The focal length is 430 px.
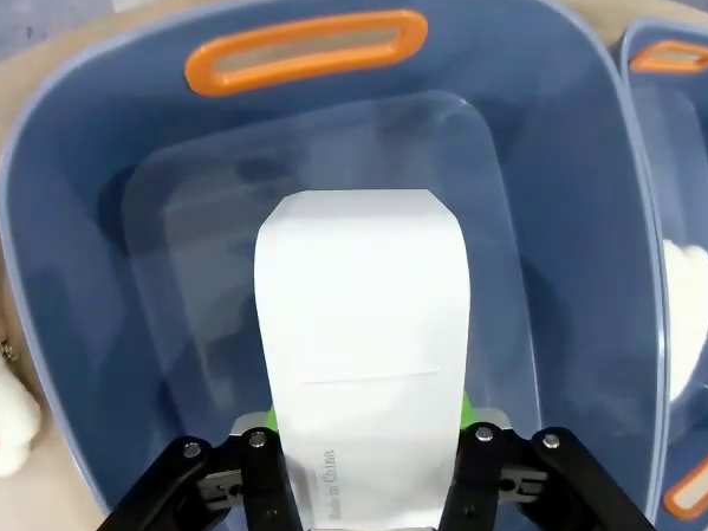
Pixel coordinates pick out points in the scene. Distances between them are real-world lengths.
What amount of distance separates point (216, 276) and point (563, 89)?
0.165 metres

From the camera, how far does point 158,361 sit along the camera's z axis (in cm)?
17.8

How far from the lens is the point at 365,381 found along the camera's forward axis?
9.4cm

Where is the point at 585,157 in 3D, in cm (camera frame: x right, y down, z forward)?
(9.0, -4.2, 14.7)

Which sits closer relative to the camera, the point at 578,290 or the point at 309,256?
the point at 309,256

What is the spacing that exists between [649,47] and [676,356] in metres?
0.159

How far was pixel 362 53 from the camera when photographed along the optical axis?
0.143m

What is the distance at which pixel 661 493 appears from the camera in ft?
0.661

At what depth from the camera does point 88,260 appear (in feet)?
0.441

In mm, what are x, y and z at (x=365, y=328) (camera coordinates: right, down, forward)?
(3, 13, 90)

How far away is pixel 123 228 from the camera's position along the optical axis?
17.3 cm

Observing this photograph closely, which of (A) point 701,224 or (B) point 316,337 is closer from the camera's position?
(B) point 316,337

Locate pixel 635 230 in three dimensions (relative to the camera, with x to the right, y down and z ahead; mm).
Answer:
(102, -13, 132)

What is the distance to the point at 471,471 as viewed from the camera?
0.300ft

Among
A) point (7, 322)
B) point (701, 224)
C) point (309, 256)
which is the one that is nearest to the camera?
point (309, 256)

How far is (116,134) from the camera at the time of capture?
0.437ft

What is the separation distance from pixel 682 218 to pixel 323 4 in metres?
0.273

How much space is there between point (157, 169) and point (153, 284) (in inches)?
2.01

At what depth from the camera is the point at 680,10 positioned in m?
0.244

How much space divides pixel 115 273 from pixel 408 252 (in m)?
0.128

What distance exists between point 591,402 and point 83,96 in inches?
9.04

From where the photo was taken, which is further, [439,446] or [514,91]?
[514,91]

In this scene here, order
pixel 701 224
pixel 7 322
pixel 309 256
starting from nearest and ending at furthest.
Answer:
pixel 309 256 < pixel 7 322 < pixel 701 224
